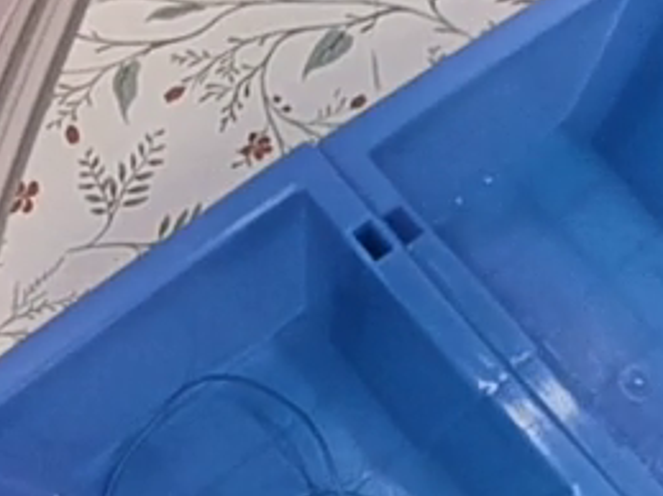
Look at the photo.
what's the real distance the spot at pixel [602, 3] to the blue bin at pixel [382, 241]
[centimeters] Around 13.0 cm, point to point.
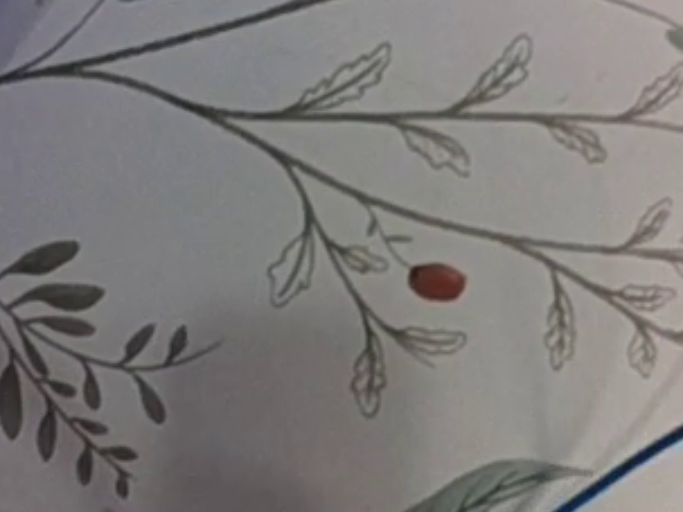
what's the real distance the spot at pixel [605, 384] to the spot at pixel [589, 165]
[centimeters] Around 3.3 cm, point to point.
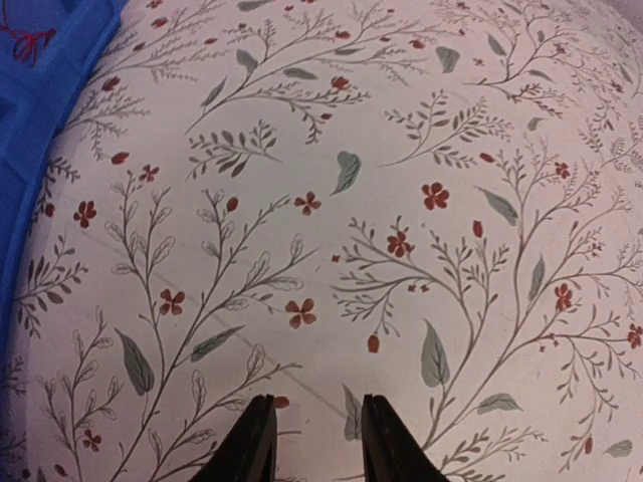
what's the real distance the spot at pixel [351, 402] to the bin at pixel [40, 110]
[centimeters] Around 22.9 cm, point to point.
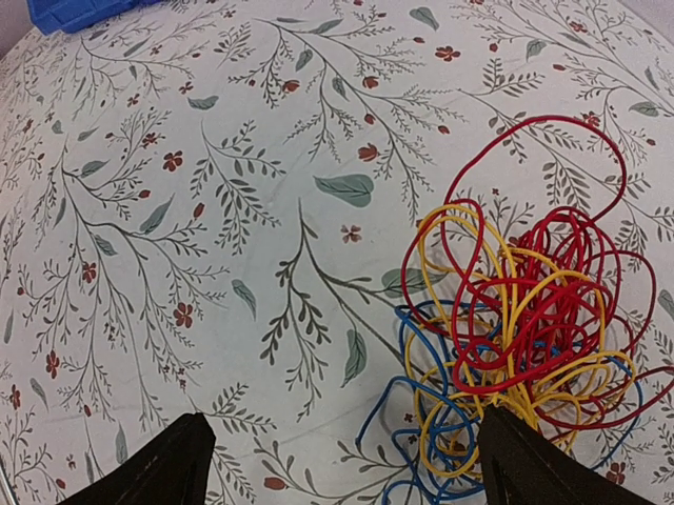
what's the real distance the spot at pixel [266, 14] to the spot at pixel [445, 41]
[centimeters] Around 15.1 cm, point to point.
